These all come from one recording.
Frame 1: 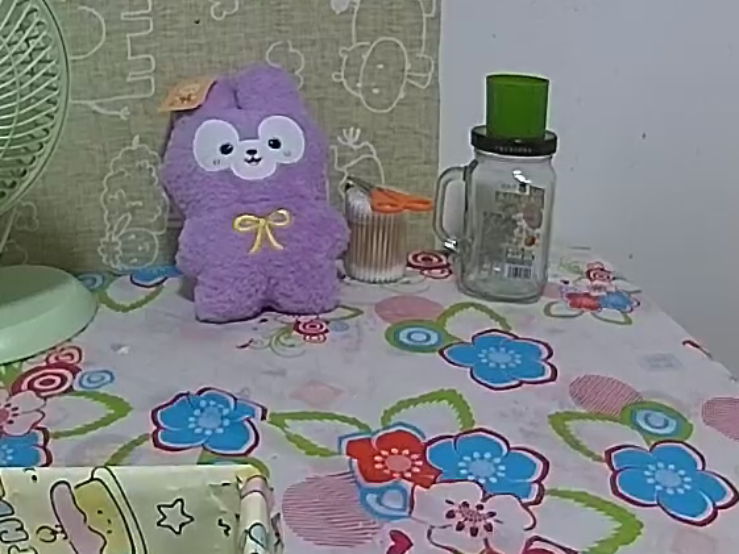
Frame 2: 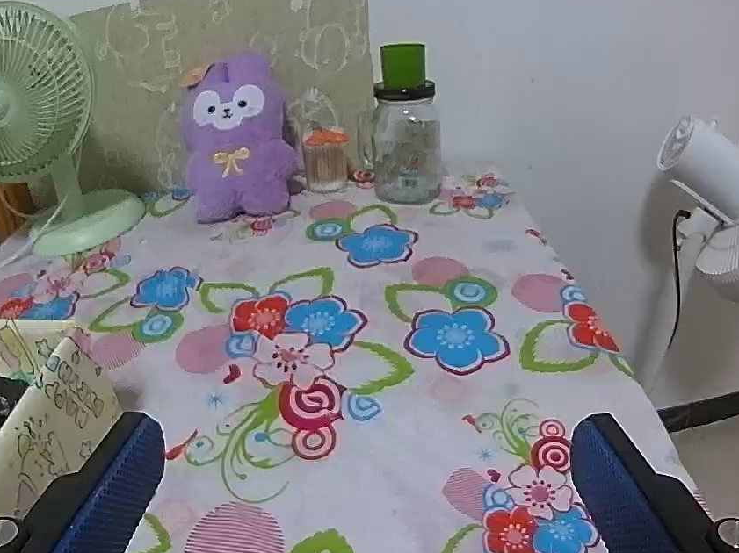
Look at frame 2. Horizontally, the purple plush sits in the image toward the left.
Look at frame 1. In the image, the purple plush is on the left.
